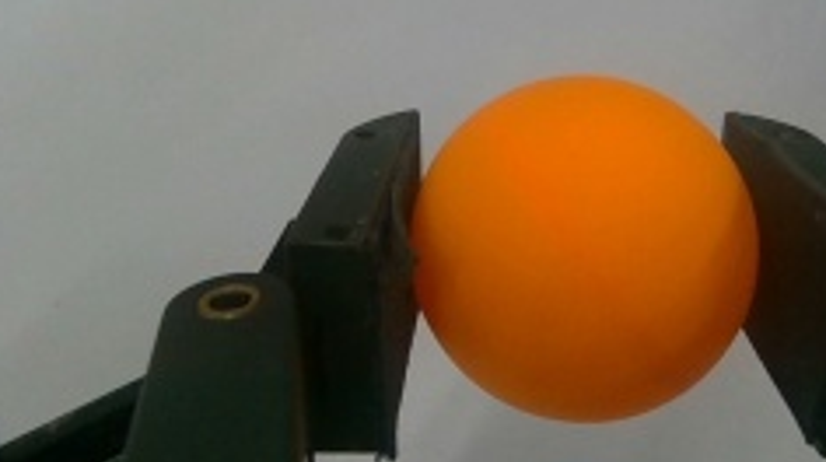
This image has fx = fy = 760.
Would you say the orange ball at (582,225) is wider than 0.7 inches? Yes
